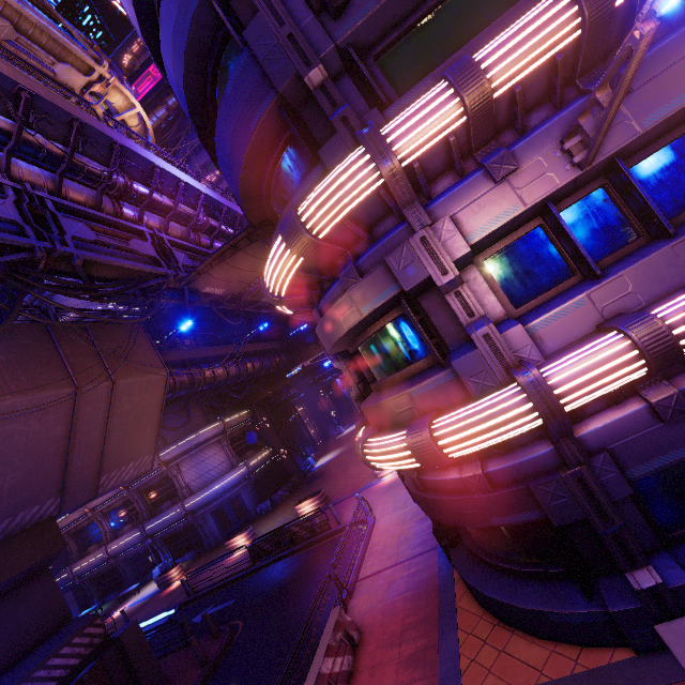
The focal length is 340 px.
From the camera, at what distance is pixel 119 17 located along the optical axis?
75.7m

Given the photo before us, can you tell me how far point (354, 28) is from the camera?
6.50 metres

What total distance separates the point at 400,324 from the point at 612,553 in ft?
17.3

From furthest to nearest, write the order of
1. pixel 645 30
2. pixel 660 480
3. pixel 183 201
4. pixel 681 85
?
pixel 183 201
pixel 660 480
pixel 681 85
pixel 645 30

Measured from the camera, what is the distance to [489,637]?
7.20 metres

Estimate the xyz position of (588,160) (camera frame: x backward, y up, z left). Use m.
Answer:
(-5.34, 2.84, -3.83)

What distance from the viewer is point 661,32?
5371 millimetres

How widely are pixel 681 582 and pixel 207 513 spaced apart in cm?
3113

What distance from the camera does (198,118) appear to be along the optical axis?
32.1ft

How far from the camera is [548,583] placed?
261 inches

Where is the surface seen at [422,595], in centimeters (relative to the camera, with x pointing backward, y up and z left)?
(-949, -702, -221)

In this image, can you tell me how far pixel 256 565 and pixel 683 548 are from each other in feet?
62.9

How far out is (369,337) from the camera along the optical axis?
321 inches

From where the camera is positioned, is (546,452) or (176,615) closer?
(546,452)

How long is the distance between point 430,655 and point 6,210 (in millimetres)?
15736

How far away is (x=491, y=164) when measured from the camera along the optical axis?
5.85 meters

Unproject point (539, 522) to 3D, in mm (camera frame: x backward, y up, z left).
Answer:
(-6488, -3416, -3741)

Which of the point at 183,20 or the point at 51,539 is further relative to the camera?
the point at 51,539

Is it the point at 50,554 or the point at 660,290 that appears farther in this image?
the point at 50,554

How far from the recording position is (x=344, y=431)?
50844 mm

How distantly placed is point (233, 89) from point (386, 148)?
436 centimetres

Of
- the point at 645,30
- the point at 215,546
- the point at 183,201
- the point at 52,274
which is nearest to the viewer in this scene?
the point at 645,30

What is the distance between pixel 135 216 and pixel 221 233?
5703 mm
